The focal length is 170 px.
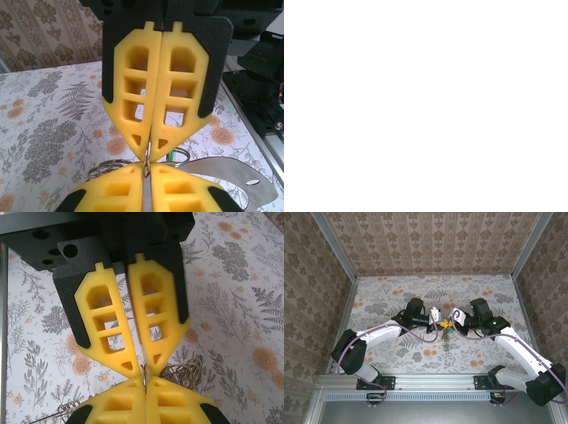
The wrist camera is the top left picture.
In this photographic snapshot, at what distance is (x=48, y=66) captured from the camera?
2.146 ft

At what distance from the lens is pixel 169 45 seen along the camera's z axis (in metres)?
0.070

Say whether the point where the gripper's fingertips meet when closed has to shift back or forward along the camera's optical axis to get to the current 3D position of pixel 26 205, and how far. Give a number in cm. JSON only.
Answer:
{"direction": "forward", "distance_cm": 18.2}

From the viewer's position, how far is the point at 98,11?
9.2 centimetres

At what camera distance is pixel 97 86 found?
48.5cm

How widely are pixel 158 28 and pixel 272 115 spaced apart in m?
0.359

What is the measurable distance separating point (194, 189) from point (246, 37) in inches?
3.57

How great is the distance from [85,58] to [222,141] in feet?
1.774

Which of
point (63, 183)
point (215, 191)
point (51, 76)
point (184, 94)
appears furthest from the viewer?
point (51, 76)

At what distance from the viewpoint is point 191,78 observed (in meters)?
0.071

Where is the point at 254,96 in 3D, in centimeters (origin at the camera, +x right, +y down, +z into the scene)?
(22.9, -2.0, 35.5)

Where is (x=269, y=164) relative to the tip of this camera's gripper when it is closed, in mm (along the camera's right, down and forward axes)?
(204, 61, 185)

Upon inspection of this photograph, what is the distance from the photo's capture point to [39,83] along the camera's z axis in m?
0.531

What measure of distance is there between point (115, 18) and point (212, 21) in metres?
0.040

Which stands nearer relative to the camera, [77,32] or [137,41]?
[137,41]

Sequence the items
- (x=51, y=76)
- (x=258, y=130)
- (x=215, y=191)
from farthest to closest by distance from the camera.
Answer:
(x=51, y=76) → (x=258, y=130) → (x=215, y=191)

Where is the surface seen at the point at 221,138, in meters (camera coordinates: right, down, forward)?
(0.146, 0.061, 0.322)

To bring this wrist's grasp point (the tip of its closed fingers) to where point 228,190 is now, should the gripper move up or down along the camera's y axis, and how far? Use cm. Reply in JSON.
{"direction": "down", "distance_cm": 9.2}

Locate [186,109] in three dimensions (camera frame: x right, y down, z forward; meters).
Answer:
(0.019, 0.001, 0.077)

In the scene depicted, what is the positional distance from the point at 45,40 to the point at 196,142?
0.586 metres

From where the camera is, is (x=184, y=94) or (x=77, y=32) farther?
(x=77, y=32)

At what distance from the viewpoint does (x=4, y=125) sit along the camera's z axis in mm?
413

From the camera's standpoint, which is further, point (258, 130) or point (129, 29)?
point (258, 130)

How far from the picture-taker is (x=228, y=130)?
333 mm

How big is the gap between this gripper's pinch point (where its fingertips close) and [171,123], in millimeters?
274

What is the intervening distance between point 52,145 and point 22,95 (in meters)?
0.243

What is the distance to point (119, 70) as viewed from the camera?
78 mm
